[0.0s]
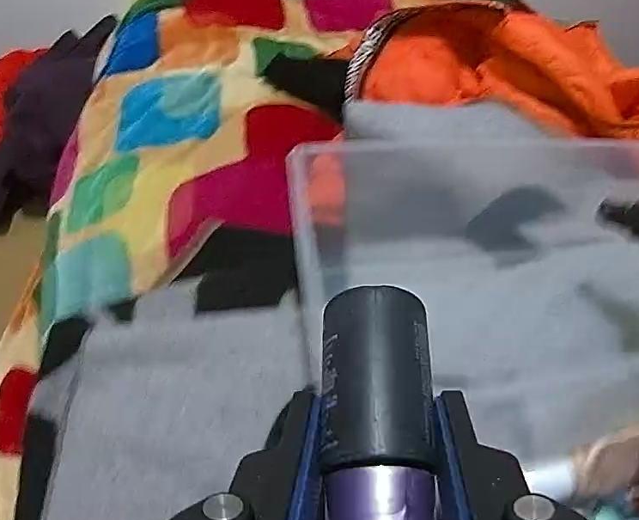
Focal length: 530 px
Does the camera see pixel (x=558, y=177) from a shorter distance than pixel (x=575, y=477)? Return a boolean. False
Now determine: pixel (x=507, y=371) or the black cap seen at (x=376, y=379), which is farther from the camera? Pixel (x=507, y=371).
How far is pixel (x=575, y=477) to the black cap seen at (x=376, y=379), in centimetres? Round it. Roughly 13 centimeters.
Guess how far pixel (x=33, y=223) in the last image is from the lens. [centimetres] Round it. Roughly 72 centimeters.
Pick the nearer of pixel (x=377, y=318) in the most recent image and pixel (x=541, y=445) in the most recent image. Pixel (x=377, y=318) in the most recent image.
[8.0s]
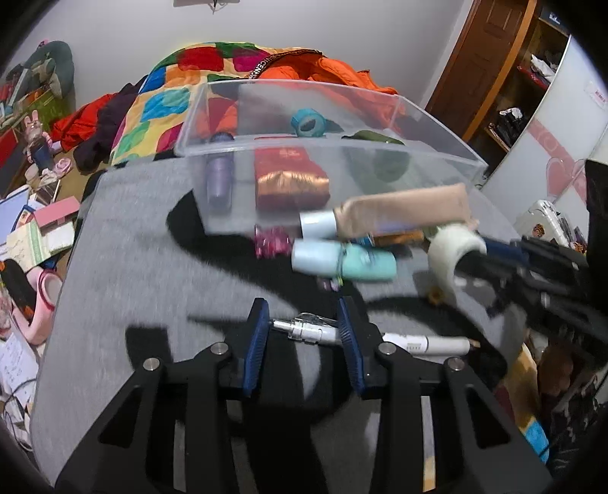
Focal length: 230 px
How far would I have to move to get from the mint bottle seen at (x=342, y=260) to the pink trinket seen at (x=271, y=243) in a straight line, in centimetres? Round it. Roughly 5 centimeters.
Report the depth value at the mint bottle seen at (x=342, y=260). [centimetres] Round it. Roughly 15 centimeters.
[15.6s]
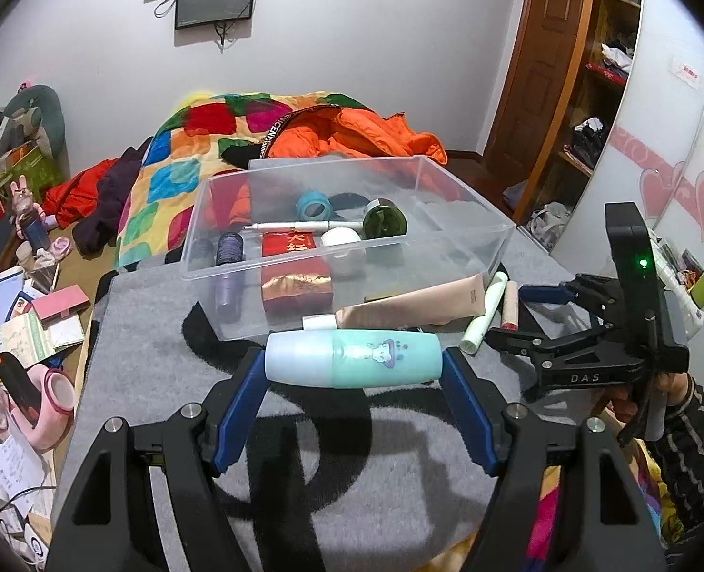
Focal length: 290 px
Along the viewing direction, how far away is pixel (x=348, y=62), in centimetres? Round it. Roughly 138 centimeters.
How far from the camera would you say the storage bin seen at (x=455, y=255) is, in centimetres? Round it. Roughly 22 centimeters.
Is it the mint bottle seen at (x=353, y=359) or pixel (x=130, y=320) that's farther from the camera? Pixel (x=130, y=320).
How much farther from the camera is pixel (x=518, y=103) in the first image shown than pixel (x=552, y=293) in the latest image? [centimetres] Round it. 24 centimeters.
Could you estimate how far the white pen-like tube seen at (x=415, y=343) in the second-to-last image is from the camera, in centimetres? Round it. Roughly 12 centimeters.
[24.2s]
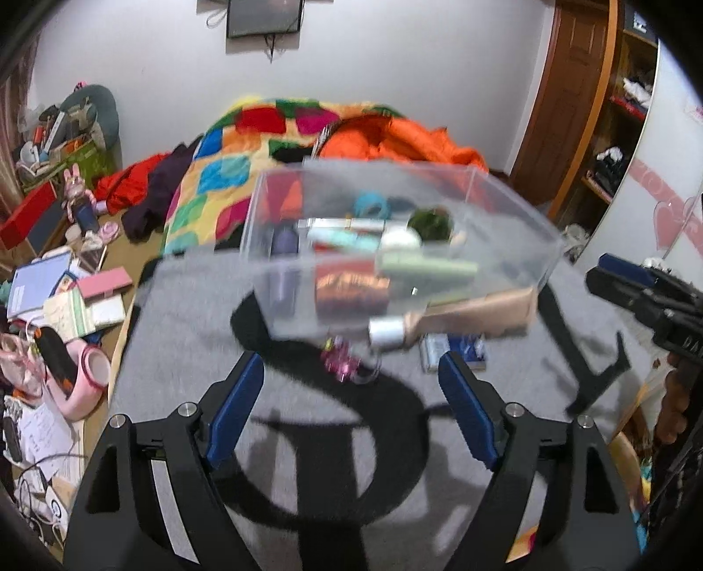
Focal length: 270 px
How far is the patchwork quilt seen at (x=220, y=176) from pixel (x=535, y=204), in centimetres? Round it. Roughly 230 centimeters.
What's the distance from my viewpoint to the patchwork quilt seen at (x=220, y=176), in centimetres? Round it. Roughly 53 centimeters.
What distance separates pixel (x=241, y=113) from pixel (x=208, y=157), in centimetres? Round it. Roughly 21 centimeters.
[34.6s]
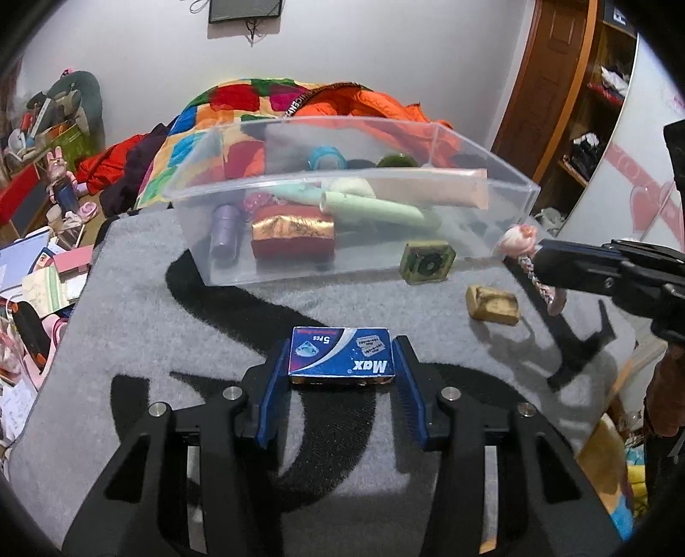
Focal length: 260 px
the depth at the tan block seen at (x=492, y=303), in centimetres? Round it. Roughly 16 centimeters.
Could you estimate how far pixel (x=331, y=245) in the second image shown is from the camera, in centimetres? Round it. Roughly 15 centimeters.
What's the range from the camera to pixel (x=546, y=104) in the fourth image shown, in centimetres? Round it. Roughly 138 centimeters.
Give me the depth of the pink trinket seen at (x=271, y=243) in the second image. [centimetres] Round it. Roughly 15 centimeters.
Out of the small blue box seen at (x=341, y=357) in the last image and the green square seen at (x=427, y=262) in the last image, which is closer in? The small blue box.
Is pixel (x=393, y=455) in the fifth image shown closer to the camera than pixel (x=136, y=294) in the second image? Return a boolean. True
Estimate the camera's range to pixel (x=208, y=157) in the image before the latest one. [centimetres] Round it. Roughly 57 centimeters.
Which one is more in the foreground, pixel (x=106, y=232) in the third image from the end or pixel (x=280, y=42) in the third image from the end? Pixel (x=106, y=232) in the third image from the end.
